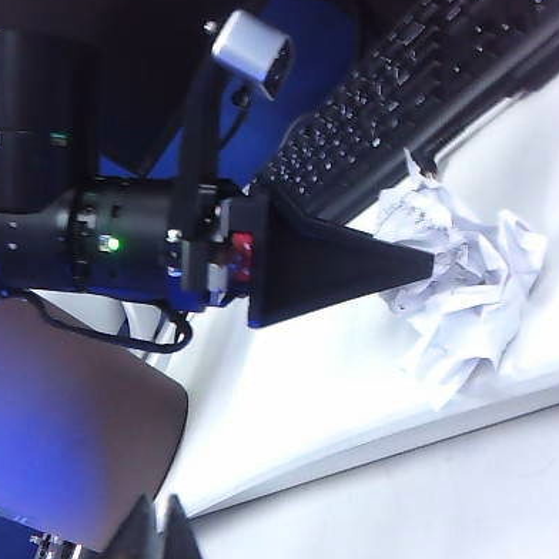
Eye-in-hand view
| the paper ball at column 467, row 287 distance along gripper axis (m) | 0.16 |
| depth reading for the keyboard at column 438, row 69 (m) | 0.43 |
| lateral correction for the keyboard at column 438, row 69 (m) | 0.15 right |
| sideways alignment to the paper ball at column 467, row 287 (m) | 0.11 right |
